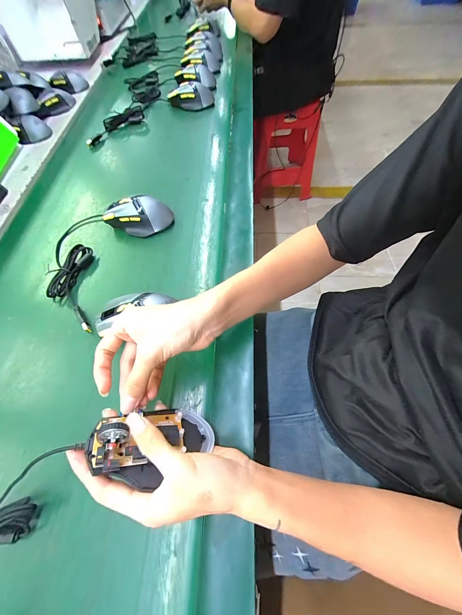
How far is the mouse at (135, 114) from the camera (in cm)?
62.6
